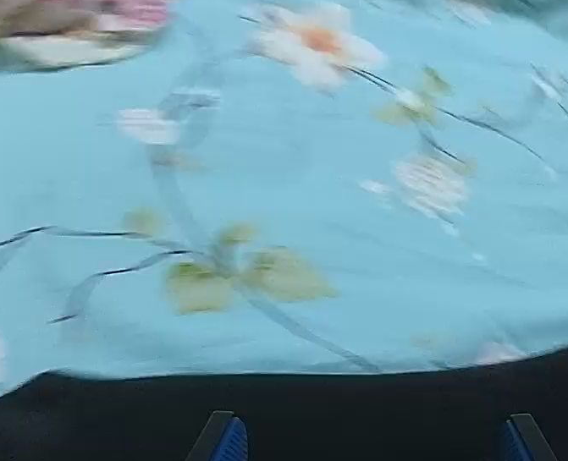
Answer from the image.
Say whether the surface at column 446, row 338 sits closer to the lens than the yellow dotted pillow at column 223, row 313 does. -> no yellow dotted pillow in view
Looking at this photo, would you say the turquoise floral bedsheet at column 299, row 160 is nearer to the camera than the surface at column 480, row 82? -> yes
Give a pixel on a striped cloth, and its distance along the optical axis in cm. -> not found
